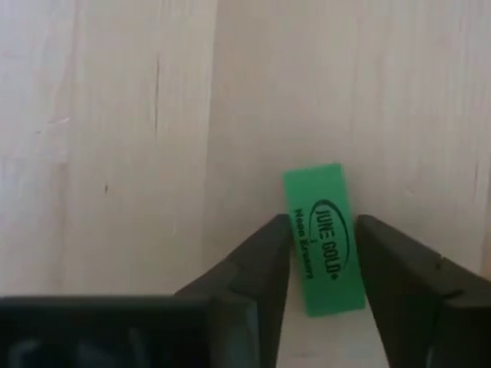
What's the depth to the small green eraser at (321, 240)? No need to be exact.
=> 9 cm
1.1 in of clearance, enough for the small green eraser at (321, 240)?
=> yes
